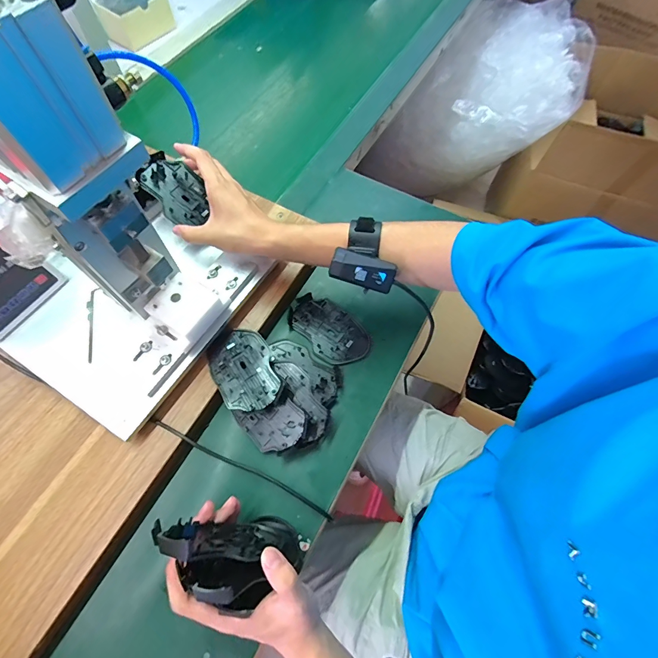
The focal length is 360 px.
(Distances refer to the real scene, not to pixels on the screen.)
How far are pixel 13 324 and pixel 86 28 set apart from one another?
1.696 ft

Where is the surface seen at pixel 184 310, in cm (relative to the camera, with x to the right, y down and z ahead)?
(-16.3, -2.1, 41.2)

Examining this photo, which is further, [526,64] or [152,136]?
[526,64]

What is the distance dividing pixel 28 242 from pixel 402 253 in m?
0.333

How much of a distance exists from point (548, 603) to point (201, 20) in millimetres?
1177

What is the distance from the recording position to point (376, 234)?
1.329ft

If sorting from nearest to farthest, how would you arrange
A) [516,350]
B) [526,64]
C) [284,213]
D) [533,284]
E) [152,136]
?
[533,284], [516,350], [284,213], [152,136], [526,64]

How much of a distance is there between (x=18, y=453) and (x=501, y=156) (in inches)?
54.10

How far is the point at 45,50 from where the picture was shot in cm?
18.1

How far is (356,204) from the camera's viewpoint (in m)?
0.609

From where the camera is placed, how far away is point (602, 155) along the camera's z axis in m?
1.055

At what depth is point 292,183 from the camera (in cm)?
62.4

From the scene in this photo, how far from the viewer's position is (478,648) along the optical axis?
28.8 cm

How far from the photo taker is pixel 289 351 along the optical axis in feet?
1.577

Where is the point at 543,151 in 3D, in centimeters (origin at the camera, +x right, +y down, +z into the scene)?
(64.4, -53.1, 109.3)

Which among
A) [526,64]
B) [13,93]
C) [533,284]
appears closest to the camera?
[13,93]

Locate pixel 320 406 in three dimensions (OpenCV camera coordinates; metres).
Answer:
(-0.011, 0.095, 0.443)

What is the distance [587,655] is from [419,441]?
0.371 m

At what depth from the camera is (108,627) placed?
0.358 m

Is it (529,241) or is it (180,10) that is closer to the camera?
(529,241)

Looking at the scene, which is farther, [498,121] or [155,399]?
[498,121]

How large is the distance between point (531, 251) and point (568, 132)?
96.6 centimetres

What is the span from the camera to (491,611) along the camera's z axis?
11.62 inches
